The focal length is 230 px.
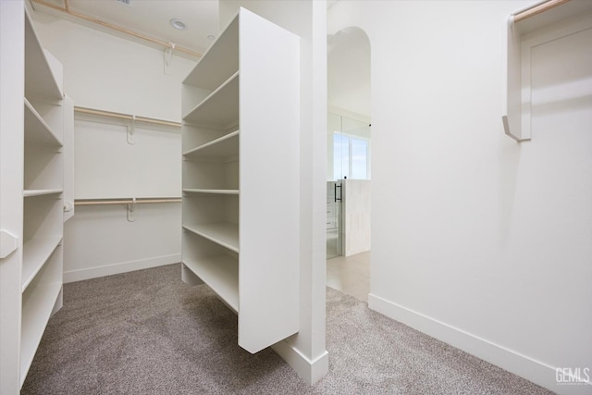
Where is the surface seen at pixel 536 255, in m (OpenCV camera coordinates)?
(1.26, 0.30, 1.22)

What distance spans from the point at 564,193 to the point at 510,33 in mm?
816

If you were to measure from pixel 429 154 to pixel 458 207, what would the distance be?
0.42 meters

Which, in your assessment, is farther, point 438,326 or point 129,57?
point 129,57

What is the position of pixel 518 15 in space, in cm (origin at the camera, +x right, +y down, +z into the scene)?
(102, -84, 107)

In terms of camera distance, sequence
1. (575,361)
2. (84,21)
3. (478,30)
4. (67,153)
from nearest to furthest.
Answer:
(575,361) → (478,30) → (67,153) → (84,21)

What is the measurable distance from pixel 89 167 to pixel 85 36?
4.74 feet

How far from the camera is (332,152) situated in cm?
418

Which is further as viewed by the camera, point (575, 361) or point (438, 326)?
point (438, 326)

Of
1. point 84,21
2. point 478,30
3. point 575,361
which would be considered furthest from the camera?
point 84,21

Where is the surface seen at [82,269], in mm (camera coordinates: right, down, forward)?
(-2389, 808, 2611)

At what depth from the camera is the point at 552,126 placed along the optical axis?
3.83ft

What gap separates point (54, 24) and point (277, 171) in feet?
10.4

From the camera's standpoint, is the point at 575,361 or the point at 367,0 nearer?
the point at 575,361

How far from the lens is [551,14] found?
1097mm

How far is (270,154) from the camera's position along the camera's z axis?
1.18 m

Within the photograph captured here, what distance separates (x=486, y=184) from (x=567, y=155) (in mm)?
343

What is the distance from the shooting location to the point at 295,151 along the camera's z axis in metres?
1.28

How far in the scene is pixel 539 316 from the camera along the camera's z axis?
1215 mm

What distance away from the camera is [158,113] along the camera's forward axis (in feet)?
9.93

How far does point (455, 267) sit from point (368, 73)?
116 inches

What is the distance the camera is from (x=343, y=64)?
316 cm

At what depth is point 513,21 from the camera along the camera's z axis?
109cm
